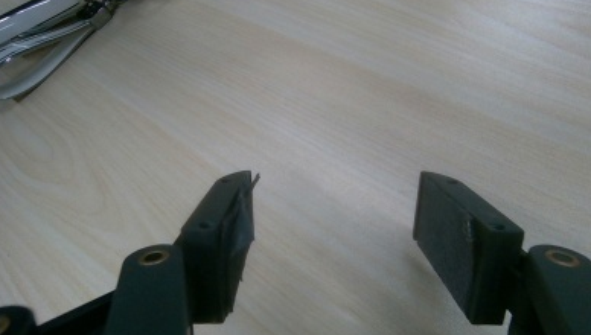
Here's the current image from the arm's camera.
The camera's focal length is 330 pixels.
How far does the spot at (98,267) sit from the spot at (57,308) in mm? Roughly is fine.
22mm
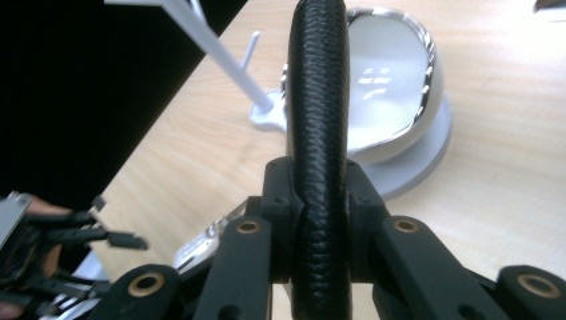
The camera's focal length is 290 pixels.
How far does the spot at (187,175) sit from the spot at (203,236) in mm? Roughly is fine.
138mm
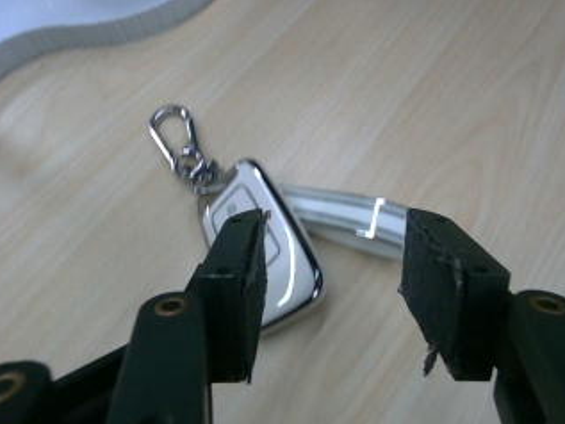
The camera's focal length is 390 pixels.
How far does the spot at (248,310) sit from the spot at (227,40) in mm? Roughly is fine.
192mm
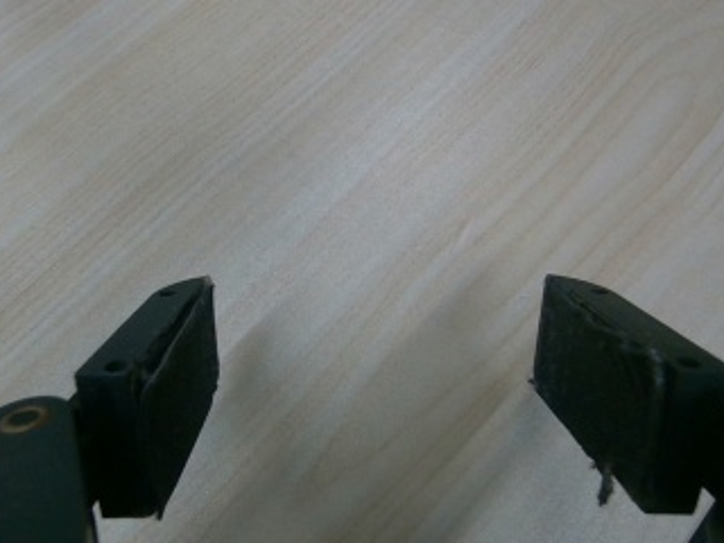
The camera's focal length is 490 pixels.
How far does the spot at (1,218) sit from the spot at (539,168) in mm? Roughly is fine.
143mm
